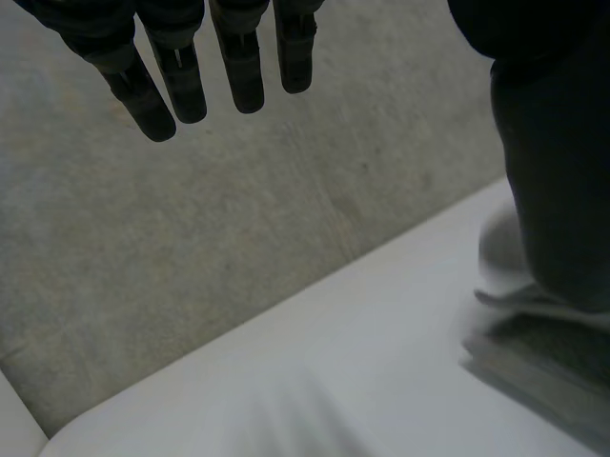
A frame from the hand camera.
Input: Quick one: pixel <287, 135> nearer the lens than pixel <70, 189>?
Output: No
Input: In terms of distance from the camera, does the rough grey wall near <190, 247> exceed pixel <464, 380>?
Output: Yes
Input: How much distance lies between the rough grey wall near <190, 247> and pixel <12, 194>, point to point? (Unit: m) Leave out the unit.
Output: 0.263
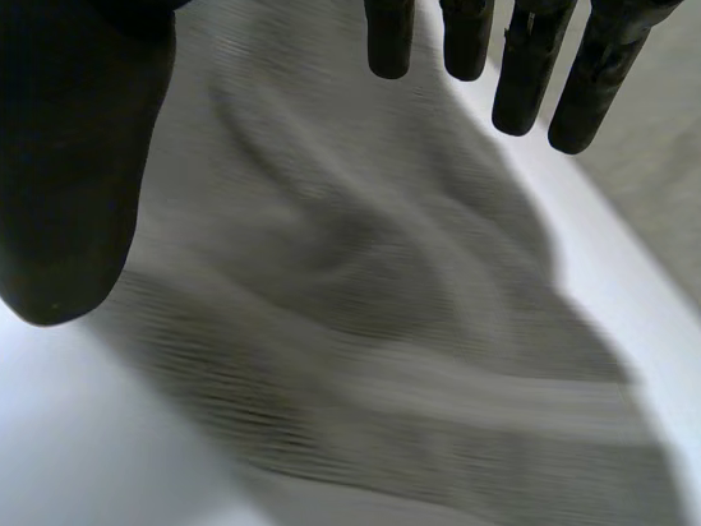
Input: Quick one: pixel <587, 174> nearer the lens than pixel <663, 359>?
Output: No
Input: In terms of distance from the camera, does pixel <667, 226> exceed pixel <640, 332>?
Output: Yes
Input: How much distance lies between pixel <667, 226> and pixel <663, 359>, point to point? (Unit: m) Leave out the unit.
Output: 0.215
